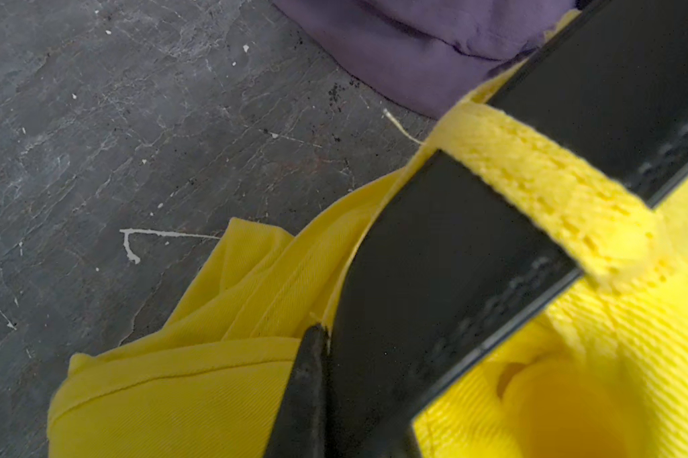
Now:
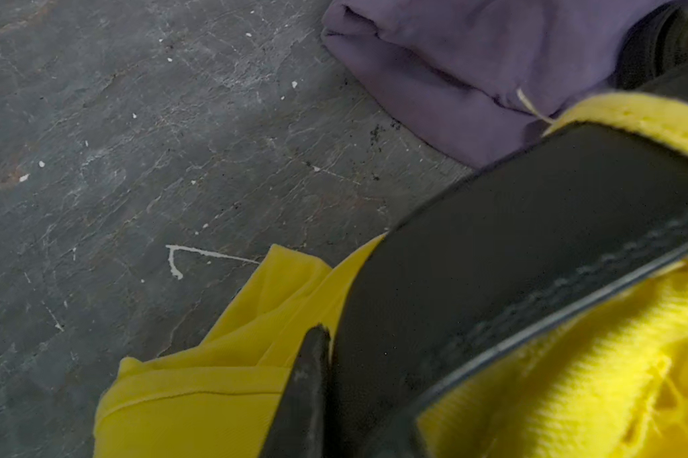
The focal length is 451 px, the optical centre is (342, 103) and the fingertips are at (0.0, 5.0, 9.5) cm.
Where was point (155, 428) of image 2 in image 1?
[110, 422]
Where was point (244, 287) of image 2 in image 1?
[205, 264]
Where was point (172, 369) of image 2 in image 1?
[127, 359]
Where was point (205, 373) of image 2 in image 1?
[161, 357]
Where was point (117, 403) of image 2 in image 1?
[69, 401]
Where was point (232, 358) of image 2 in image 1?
[192, 338]
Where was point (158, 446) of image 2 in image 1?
[116, 442]
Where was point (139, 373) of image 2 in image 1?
[90, 368]
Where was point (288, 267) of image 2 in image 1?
[249, 239]
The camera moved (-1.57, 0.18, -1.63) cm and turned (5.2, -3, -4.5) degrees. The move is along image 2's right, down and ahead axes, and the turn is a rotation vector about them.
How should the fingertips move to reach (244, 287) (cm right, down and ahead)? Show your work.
Same point in image 1: (205, 264)
Lens distortion: small
With the camera's turn undone = (205, 264) rotated by (-5.2, 3, 4.5) degrees = (212, 298)
Parallax in x = 212 - 244 = -32 px
Pixels from centre = 212 - 342 = -130 px
Depth = (focal length * move right - pixels from centre * move ahead) / parallax = (451 * (-1.57) - (-130) * (-1.63)) / (-32) = (-708.07 - 211.9) / (-32) = -919.97 / (-32) = 28.7 cm
Right of the camera ~ -6.3 cm
Down from the camera ~ 11.0 cm
From the fingertips = (right, down, depth) - fingertips = (-6.3, 11.0, 28.7) - (0.0, 5.0, 9.5) = (-6.3, 6.0, 19.2) cm
If I closed now, would that point be between the fingertips? no
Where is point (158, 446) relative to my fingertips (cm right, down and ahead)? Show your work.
Same point in image 1: (116, 442)
Lens distortion: small
With the camera's turn undone = (116, 442) rotated by (-5.2, 3, 4.5) degrees = (101, 481)
Parallax in x = 101 - 158 = -57 px
Pixels from centre = 101 - 342 = -241 px
Depth = (focal length * move right - pixels from centre * move ahead) / parallax = (451 * (-1.57) - (-241) * (-1.63)) / (-57) = (-708.07 - 392.83) / (-57) = -1100.9 / (-57) = 19.3 cm
Right of the camera ~ -7.9 cm
Down from the camera ~ 13.8 cm
From the fingertips = (right, down, depth) - fingertips = (-7.9, 13.8, 19.3) - (0.0, 5.0, 9.5) = (-7.9, 8.8, 9.8) cm
If I closed now, would that point be between the fingertips? no
